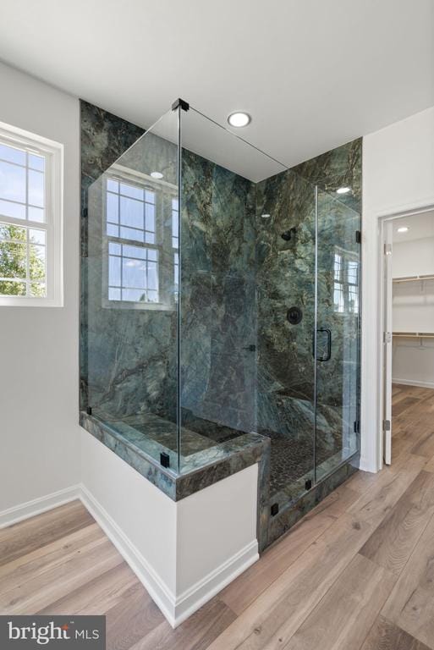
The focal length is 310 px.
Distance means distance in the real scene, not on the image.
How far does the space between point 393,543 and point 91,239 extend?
2707 millimetres

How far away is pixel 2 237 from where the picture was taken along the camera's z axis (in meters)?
1.99

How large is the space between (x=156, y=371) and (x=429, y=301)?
5.43 m

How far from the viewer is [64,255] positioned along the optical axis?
7.01 feet

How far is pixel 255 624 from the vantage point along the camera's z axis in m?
1.24

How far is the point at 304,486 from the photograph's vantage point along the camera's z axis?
2041 mm

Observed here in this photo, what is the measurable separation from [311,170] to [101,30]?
2.02m

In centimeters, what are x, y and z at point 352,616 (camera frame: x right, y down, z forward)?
(56, 122, 128)

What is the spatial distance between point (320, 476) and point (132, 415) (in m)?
1.40

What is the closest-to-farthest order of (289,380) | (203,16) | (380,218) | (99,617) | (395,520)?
(99,617) → (203,16) → (395,520) → (380,218) → (289,380)

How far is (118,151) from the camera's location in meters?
2.39

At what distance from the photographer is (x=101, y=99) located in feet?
7.09

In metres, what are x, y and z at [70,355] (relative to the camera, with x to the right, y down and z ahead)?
(-1.04, 0.22, 2.18)

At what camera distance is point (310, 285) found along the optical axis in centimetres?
285

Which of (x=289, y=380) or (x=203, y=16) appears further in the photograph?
(x=289, y=380)

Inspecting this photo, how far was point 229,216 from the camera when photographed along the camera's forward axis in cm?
307

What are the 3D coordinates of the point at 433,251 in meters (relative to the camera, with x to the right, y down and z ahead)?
(3.69, -1.25, 5.22)

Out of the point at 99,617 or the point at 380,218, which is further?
the point at 380,218

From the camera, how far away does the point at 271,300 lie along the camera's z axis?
3188 millimetres

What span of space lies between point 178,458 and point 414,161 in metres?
2.62

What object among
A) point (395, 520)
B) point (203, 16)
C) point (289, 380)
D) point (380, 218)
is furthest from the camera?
point (289, 380)

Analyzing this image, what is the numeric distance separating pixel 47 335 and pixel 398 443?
133 inches
